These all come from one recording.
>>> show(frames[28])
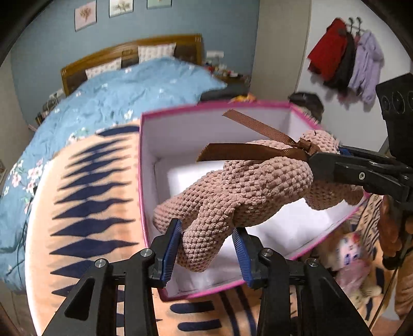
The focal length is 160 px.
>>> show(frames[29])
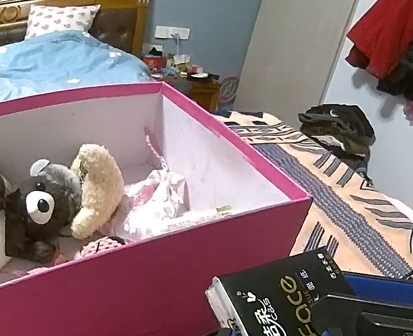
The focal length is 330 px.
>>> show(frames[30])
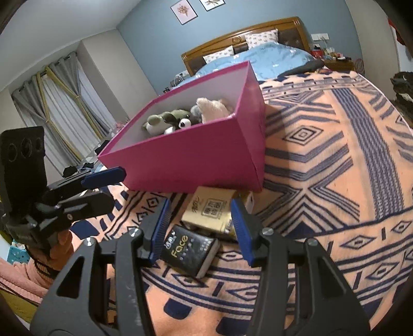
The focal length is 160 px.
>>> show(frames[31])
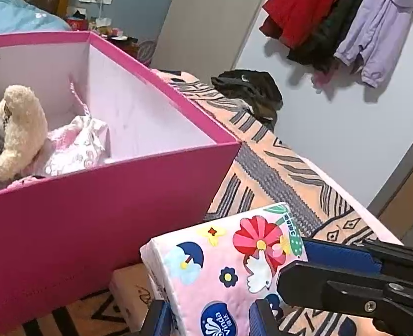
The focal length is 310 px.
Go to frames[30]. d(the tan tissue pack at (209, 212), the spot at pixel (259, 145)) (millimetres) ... 103
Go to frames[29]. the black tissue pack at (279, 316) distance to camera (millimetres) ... 110
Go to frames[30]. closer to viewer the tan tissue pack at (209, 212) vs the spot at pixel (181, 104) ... tan tissue pack at (209, 212)
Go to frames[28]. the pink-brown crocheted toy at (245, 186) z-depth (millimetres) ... 93
